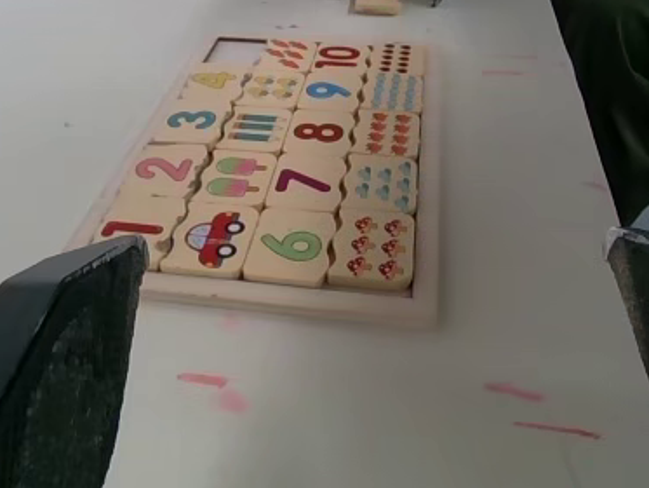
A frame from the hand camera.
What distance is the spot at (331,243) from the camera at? I'd say 24.3 centimeters.
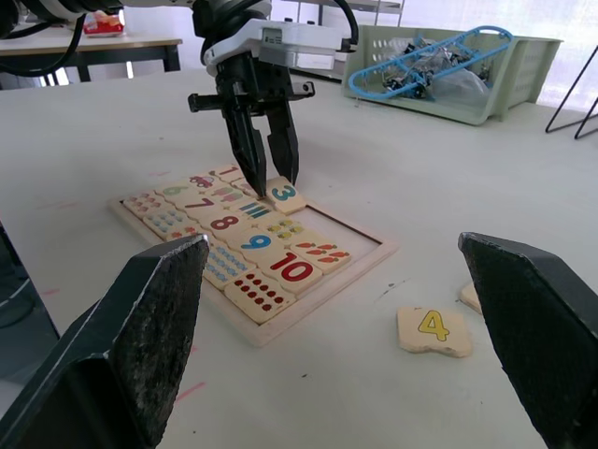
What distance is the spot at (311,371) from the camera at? I'd say 17.3 centimeters.
